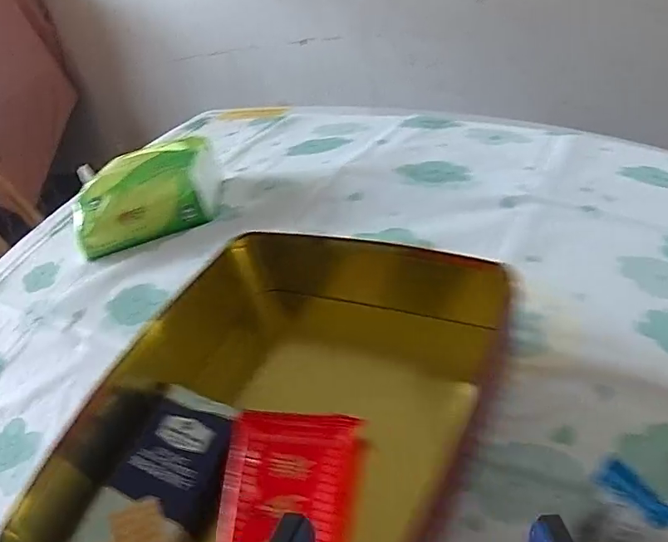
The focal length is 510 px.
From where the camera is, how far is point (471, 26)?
1.08 meters

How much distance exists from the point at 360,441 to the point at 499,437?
0.07 metres

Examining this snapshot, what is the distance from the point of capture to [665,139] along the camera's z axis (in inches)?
37.18

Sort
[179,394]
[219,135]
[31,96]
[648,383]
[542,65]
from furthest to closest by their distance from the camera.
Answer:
1. [31,96]
2. [542,65]
3. [219,135]
4. [179,394]
5. [648,383]

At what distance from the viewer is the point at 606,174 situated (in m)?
0.40

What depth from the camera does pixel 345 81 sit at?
1.36 metres

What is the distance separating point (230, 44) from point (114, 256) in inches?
50.22

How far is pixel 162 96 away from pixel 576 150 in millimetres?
1717

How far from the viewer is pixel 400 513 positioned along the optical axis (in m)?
0.20

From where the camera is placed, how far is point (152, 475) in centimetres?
22.3

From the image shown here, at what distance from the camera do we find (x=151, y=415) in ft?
0.87

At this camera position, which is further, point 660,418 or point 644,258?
point 644,258

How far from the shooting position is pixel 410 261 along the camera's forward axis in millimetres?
271

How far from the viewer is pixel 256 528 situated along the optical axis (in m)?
0.19

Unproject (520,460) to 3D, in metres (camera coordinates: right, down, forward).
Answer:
(0.084, 0.084, 0.207)

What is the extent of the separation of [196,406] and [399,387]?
10.8 cm

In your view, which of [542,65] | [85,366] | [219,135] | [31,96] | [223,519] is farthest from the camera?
[31,96]

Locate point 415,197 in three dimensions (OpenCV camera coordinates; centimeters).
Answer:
(6.5, -6.2, 41.6)

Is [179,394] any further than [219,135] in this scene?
No

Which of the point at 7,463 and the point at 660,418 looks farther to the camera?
the point at 7,463

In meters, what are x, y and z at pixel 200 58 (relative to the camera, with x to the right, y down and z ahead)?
(-0.466, -0.737, 1.601)

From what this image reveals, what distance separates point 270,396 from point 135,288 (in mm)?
188

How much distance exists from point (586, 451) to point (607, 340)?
0.08 m
